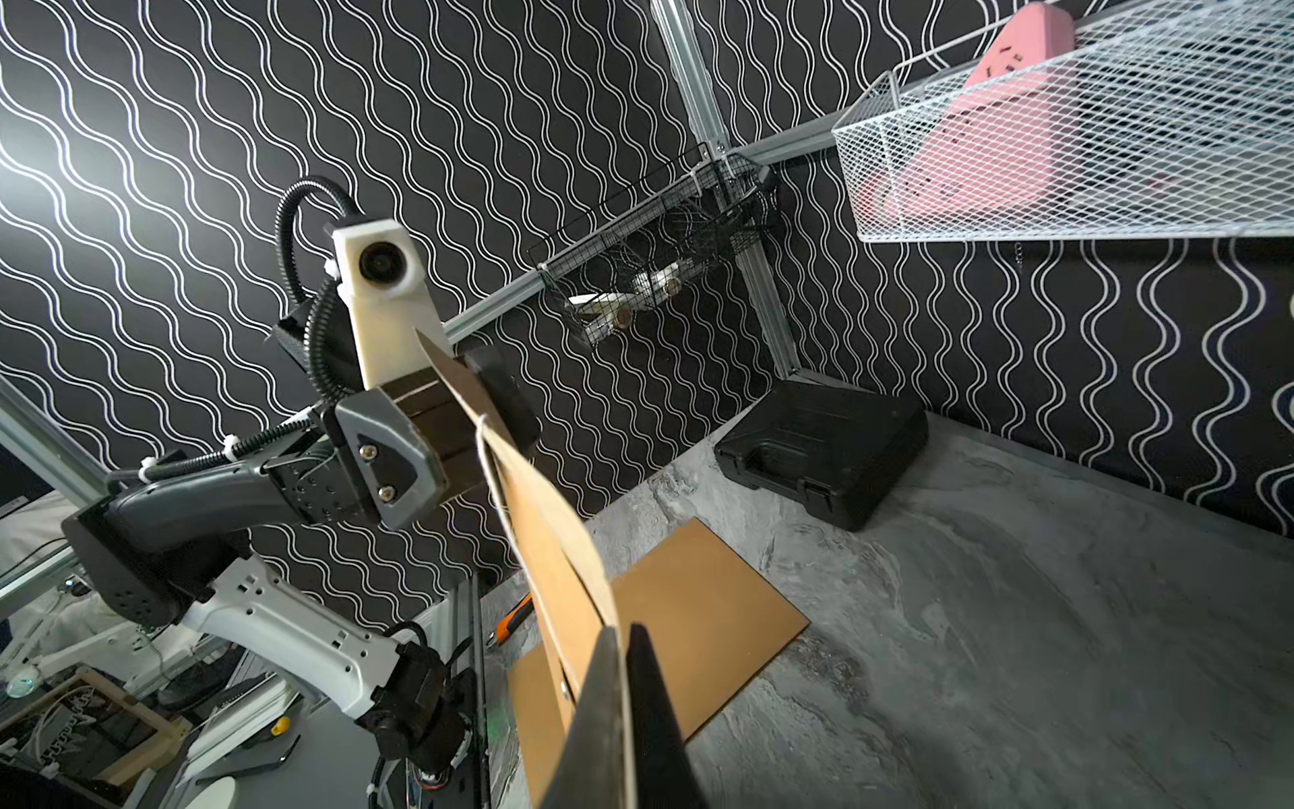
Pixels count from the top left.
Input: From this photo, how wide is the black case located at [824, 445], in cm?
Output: 22.9
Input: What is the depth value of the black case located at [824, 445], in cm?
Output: 61.2
